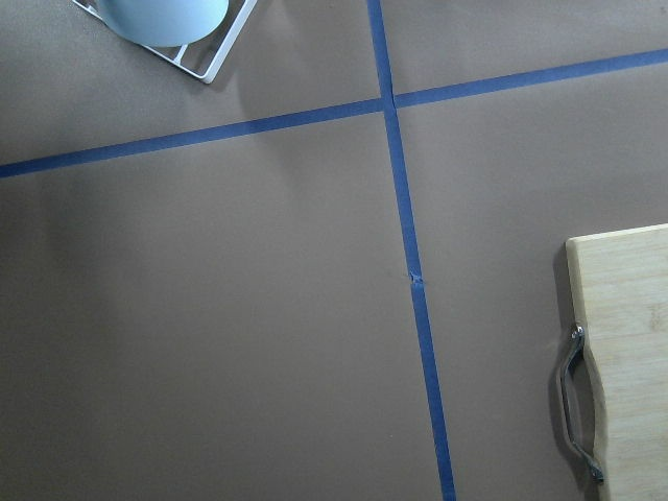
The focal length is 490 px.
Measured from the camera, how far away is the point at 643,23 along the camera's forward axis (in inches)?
13.79

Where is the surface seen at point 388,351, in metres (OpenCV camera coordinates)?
(0.041, 0.074, 0.366)

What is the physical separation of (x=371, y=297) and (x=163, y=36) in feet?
0.722

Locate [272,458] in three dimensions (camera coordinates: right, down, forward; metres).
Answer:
(-0.047, 0.158, 0.373)

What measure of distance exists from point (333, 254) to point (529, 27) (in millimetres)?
220

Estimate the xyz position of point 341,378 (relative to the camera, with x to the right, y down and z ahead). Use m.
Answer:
(0.006, 0.095, 0.369)

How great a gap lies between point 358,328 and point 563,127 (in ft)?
0.692

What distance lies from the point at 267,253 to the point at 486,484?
240 millimetres

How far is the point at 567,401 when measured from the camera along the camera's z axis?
35.7cm

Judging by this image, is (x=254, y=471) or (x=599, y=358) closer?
(x=599, y=358)

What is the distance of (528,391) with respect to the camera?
1.183ft

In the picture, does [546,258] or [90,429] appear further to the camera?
[90,429]

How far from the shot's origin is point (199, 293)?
1.227ft

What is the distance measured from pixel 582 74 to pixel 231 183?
27.2 centimetres

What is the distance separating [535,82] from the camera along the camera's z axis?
35.6cm

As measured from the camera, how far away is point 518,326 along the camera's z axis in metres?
0.360

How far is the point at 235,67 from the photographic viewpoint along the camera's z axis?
369 mm

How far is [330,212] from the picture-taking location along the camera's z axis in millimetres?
367

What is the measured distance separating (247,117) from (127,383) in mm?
226

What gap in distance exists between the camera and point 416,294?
0.365 m
